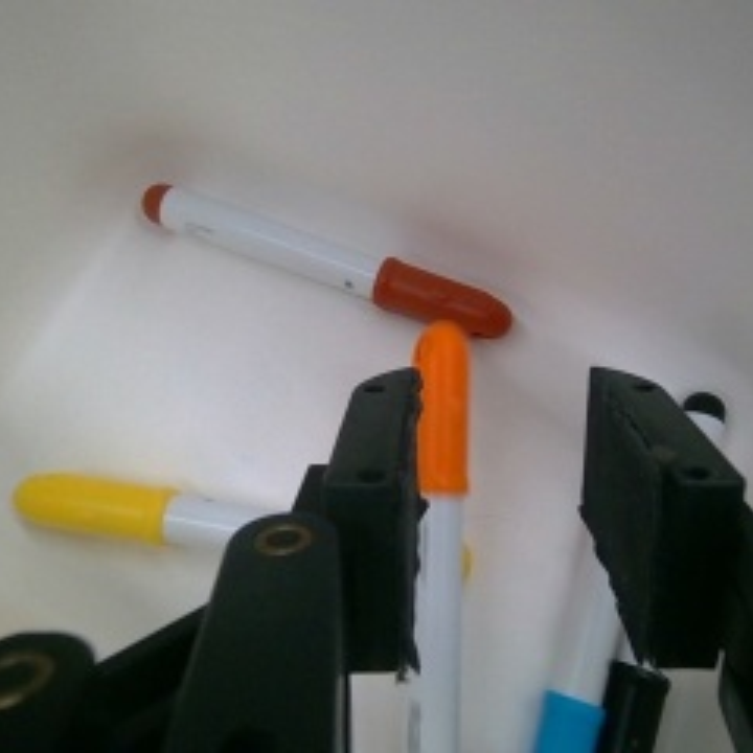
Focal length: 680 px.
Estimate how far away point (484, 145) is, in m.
0.185
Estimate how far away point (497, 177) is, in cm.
19.4
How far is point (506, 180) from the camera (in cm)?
19.3
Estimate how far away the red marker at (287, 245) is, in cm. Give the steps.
Physical span: about 13.3 cm
Edge pixels: (145, 193), (507, 327)
Apparent span = sqrt((507 - 145)^2 + (327 - 193)^2) = 386 px
Distance from the camera = focal length * physical span / apparent span = 680 * 13.3 / 386 = 23.4 cm
